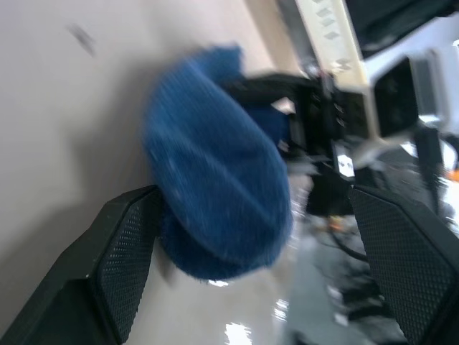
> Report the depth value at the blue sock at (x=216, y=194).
10.0 cm
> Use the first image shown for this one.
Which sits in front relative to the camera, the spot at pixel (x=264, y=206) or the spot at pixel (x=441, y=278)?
the spot at pixel (x=441, y=278)
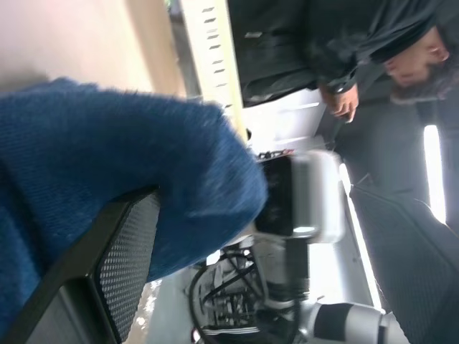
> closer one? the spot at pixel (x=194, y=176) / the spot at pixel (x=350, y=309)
the spot at pixel (x=194, y=176)
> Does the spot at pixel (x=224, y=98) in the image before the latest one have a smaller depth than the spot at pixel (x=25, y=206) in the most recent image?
nope
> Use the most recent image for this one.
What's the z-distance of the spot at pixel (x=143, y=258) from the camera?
8.1 cm
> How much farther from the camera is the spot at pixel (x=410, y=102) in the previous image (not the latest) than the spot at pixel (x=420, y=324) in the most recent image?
8.1 cm
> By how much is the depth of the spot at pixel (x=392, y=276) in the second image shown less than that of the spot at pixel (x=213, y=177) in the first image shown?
2.7 cm
